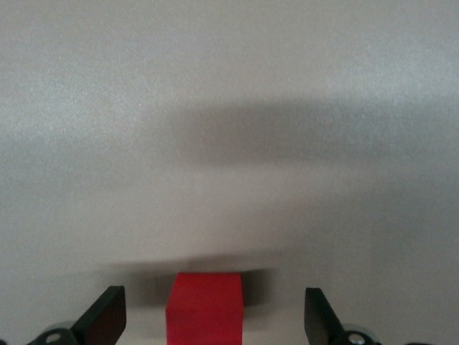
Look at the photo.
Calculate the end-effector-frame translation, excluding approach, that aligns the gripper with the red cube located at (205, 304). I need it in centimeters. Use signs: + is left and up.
(0.3, 1.2)
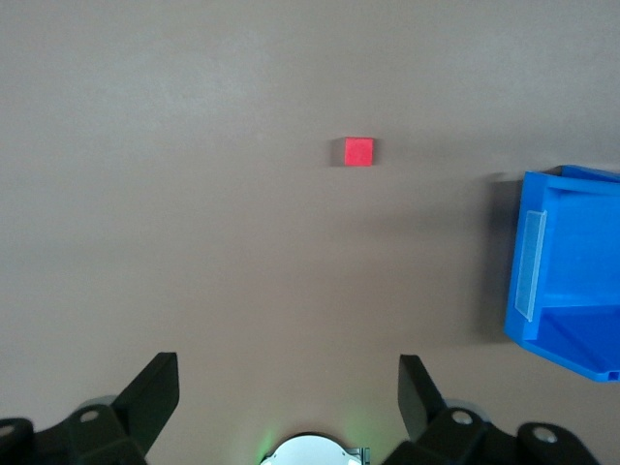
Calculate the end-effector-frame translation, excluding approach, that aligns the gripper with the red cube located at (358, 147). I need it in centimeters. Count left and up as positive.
(-7.1, 15.1)
